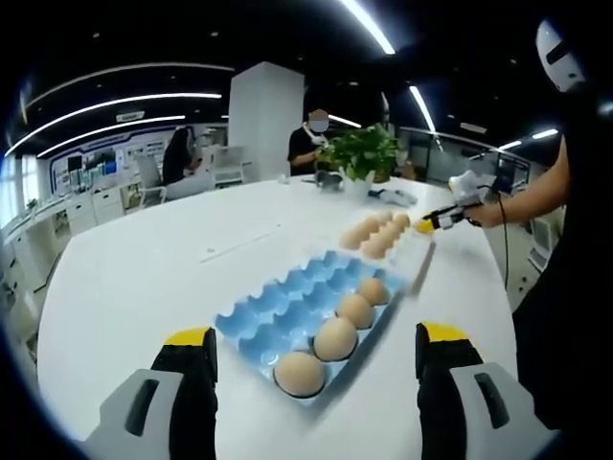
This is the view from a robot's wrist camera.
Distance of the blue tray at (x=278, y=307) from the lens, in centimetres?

24.1 cm from the camera.

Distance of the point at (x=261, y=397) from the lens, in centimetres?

14.5 cm from the camera.

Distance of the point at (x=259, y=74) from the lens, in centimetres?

265.1 cm from the camera.

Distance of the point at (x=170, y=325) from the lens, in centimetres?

20.5 cm from the camera.

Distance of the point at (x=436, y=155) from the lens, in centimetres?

396.5 cm from the camera.

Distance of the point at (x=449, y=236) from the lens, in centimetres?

53.6 cm from the camera.

